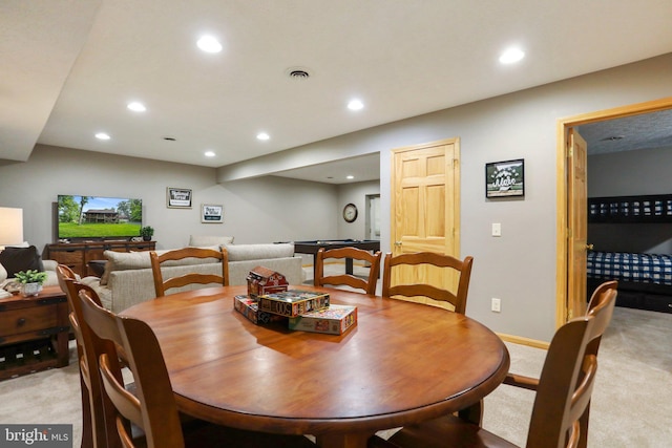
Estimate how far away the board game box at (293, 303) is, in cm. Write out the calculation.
Opposite edges: (257, 303), (329, 303)
Actual size ~ 26.1 cm
Size in pixels = 329 - 257 = 72 px
Focal length ~ 340 px
Distance = focal length * actual size / size in pixels = 340 * 26.1 / 72 = 123.2 cm
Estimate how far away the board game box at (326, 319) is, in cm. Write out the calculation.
Opposite edges: (288, 318), (356, 323)
Actual size ~ 23.1 cm
Size in pixels = sqrt((356 - 288)**2 + (323 - 318)**2) = 68 px
Distance = focal length * actual size / size in pixels = 340 * 23.1 / 68 = 115.5 cm
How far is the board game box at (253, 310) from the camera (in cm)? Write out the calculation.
Opposite edges: (235, 296), (281, 323)
Actual size ~ 20.0 cm
Size in pixels = sqrt((281 - 235)**2 + (323 - 296)**2) = 53 px
Distance = focal length * actual size / size in pixels = 340 * 20.0 / 53 = 128.3 cm
